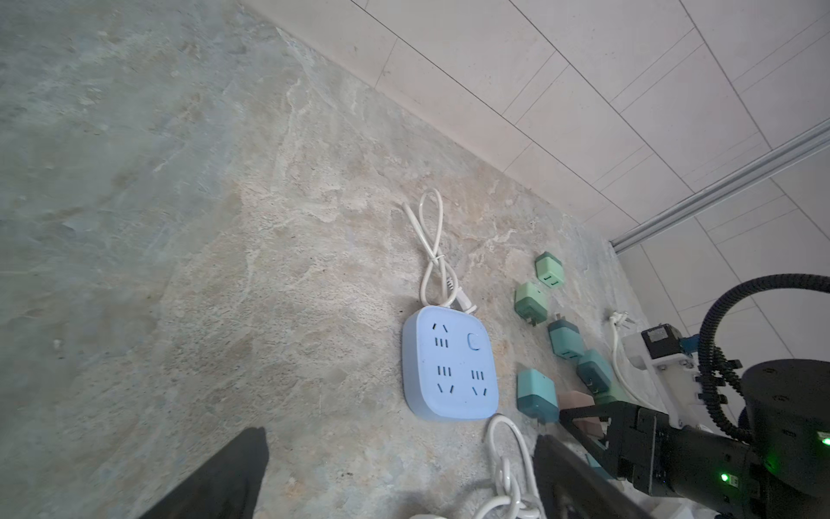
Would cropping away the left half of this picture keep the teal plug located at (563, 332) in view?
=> yes
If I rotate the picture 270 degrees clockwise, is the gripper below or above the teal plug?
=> below
